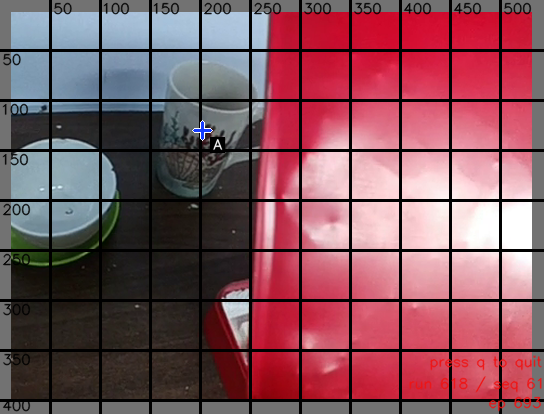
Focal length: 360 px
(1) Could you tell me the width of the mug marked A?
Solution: 8.2 cm
